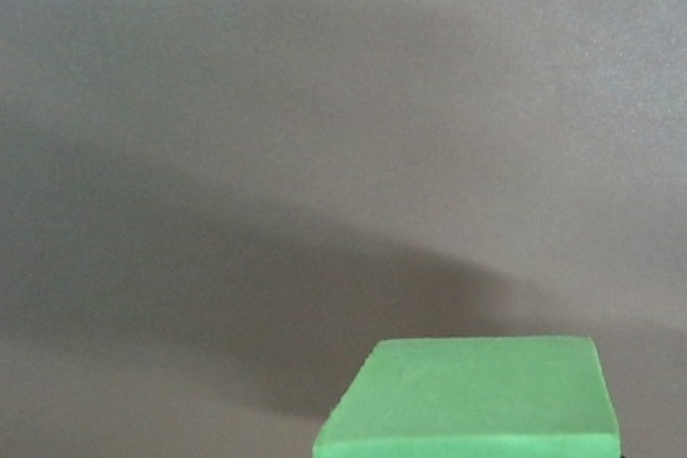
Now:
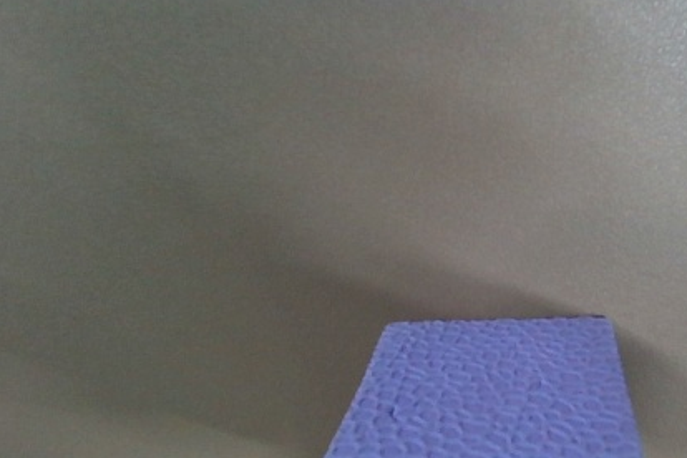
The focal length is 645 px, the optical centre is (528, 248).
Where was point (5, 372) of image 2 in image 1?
out of view
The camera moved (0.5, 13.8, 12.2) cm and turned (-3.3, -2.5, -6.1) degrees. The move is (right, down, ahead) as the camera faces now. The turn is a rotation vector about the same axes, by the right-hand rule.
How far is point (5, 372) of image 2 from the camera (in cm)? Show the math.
Match in image 1: out of view, so can't triangulate
Depth: about 17.2 cm
